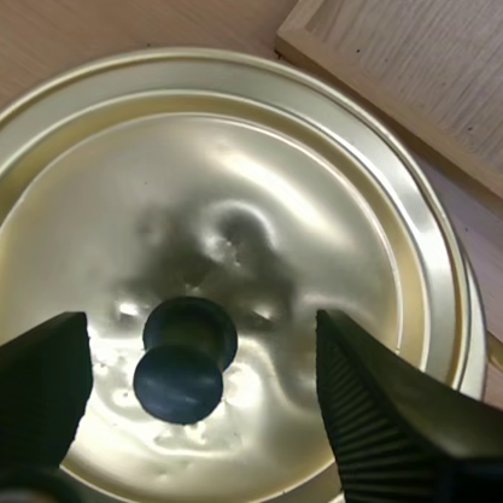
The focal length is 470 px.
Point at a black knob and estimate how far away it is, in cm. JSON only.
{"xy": [188, 337], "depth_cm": 12.3}
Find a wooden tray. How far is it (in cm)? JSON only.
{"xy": [480, 35], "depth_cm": 19.6}
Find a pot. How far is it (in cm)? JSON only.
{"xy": [153, 176], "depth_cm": 14.0}
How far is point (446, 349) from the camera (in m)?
0.143
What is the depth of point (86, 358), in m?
0.125
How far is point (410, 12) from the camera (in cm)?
19.6
